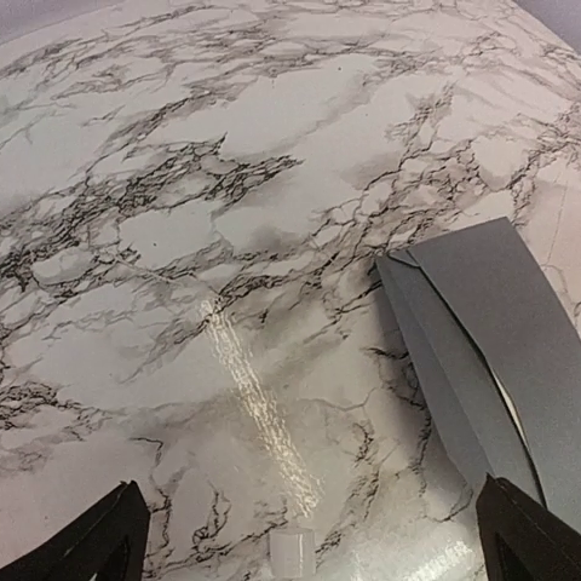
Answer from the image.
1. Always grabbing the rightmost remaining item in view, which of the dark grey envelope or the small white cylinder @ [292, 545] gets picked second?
The small white cylinder.
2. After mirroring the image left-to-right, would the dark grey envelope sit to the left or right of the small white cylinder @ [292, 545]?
Left.
